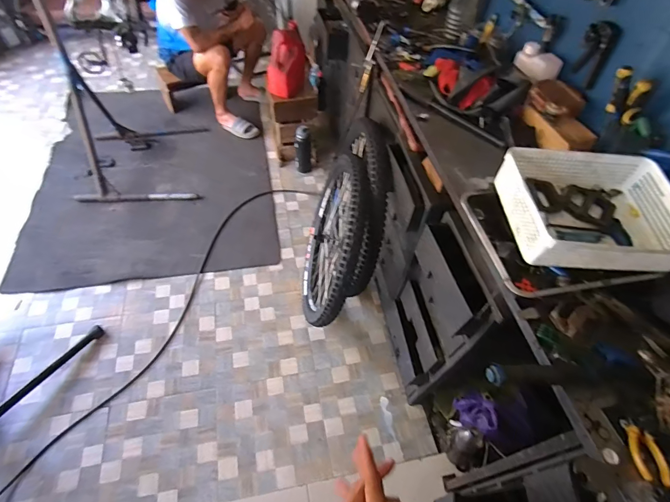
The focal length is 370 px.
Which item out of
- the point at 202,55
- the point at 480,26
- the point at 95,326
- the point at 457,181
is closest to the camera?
the point at 457,181

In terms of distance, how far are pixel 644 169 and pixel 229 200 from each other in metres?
1.77

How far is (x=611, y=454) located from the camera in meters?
0.61

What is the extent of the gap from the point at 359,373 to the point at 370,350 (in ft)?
0.36

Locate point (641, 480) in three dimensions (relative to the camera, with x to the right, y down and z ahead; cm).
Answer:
(47.5, 35.7, 56.8)

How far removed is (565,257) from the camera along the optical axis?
0.68 m

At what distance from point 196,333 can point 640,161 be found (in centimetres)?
158.3

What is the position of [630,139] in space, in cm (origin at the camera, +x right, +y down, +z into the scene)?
(70.4, -26.6, 90.8)

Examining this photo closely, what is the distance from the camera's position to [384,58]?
137.7cm

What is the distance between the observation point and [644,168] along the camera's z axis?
81.7 centimetres

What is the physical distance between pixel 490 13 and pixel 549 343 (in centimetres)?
124.3

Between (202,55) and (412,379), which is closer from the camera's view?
(412,379)

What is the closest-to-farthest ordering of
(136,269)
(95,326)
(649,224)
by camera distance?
(649,224), (95,326), (136,269)

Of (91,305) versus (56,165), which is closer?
(91,305)

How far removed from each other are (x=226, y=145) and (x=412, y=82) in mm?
1448

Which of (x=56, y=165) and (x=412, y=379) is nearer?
(x=412, y=379)

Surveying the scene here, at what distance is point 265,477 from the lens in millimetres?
1285

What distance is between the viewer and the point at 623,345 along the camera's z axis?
712 millimetres

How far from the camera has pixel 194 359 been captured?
1525mm

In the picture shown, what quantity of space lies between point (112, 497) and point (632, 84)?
188.7 centimetres

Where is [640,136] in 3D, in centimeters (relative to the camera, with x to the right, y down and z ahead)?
(68.4, -25.4, 85.2)

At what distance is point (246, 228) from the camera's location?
197.3 cm

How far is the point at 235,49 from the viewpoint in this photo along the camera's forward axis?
245.7 cm
